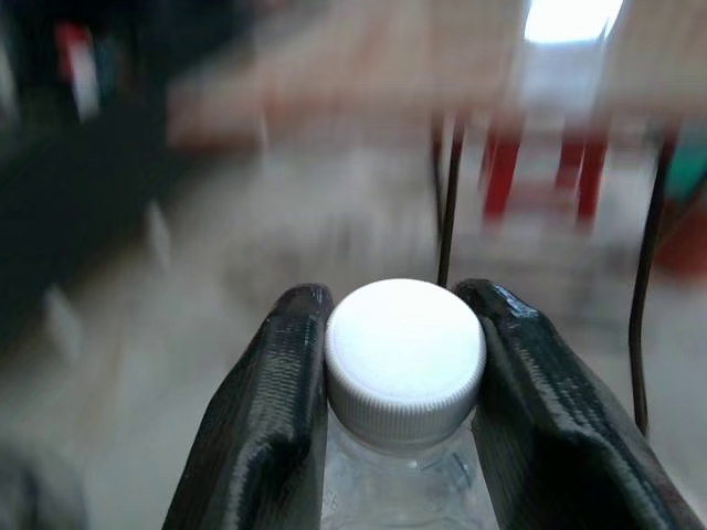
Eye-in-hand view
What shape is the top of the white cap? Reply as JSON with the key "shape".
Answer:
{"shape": "round"}
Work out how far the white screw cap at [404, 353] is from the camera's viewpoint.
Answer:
Approx. 76 mm
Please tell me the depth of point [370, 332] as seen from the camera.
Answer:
Approx. 80 mm
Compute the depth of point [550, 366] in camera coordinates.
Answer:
Approx. 65 mm
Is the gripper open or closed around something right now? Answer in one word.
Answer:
Closed
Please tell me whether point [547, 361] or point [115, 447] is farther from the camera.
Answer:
Point [115, 447]
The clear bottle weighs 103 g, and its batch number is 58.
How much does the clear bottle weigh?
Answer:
The clear bottle weighs 103 g.
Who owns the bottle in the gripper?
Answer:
I can't tell from the photo who owns the bottle.
